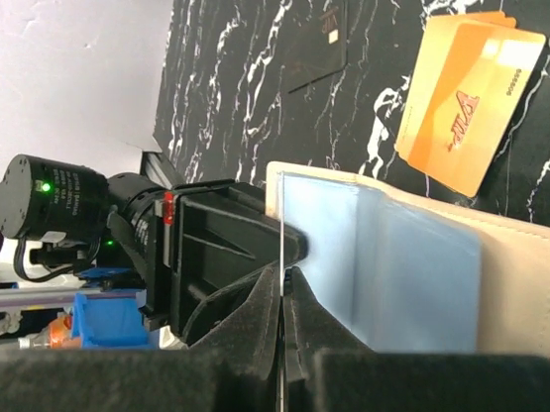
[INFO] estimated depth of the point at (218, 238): 256 mm
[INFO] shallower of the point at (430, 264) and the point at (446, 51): the point at (430, 264)
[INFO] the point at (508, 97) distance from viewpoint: 214 mm
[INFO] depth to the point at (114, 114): 781 mm
